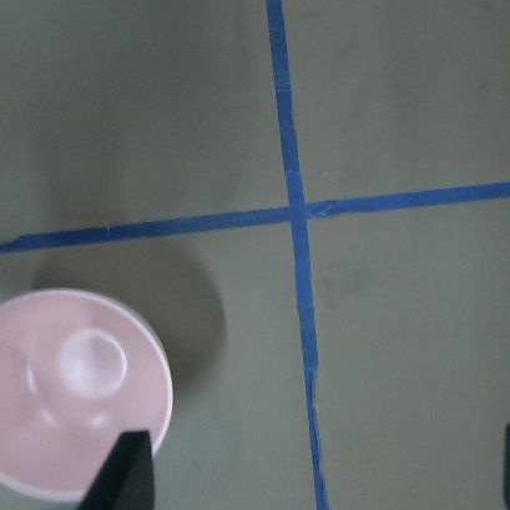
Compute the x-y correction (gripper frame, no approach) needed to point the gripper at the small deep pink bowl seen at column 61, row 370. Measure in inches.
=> The in-plane displacement from the gripper axis to the small deep pink bowl seen at column 61, row 370 amounts to 6.0 in to the left and 2.0 in down.
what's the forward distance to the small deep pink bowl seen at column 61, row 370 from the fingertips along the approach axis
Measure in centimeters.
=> For the fingertips to be even with the small deep pink bowl seen at column 61, row 370, the arm must advance 20.0 cm.
